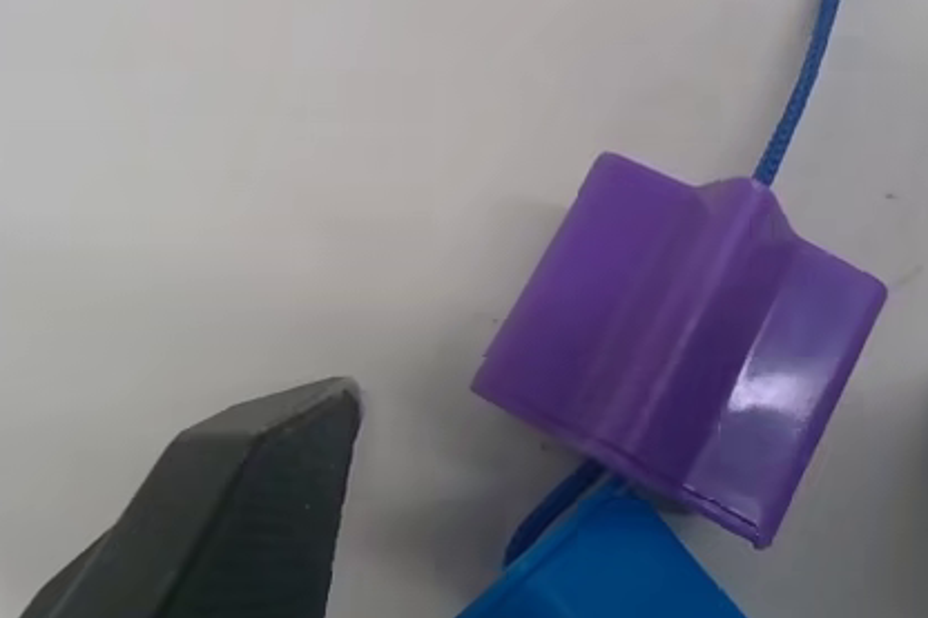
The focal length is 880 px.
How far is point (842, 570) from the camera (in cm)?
9.8
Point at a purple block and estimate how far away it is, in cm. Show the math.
Pixel: (679, 338)
Opposite edges: (545, 254), (833, 403)
Apparent size = √((833 - 545)² + (403 - 254)²) = 324 px
Actual size ≈ 3.1 cm
Distance = focal length × actual size / apparent size = 880 × 3.1 / 324 = 8.4 cm
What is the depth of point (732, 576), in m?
0.099
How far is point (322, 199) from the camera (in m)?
0.111
